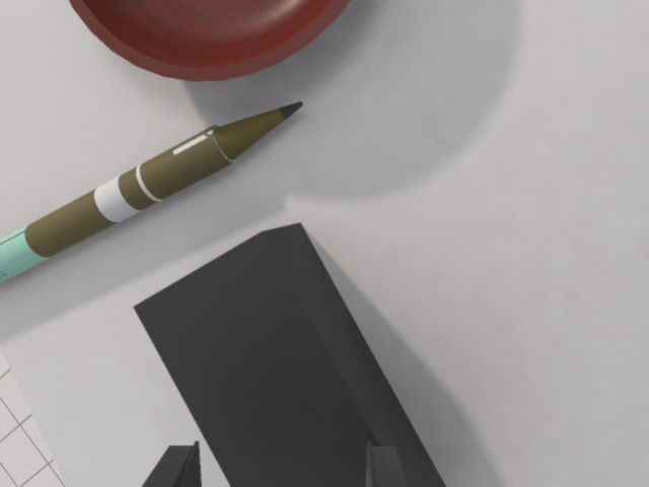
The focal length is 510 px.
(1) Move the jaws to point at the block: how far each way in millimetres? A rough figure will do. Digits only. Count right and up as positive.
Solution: [-1, 15]
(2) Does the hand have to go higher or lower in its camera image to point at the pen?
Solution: up
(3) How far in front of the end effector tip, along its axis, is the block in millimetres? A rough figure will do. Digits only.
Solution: 10
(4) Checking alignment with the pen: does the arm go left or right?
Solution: left
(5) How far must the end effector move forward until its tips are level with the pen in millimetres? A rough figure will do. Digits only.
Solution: 42
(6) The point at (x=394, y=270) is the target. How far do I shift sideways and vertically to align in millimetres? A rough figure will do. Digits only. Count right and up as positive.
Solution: [25, 29]
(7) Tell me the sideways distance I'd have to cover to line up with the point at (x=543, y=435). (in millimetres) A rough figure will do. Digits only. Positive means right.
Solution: 60
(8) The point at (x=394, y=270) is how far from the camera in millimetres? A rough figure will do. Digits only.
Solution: 125
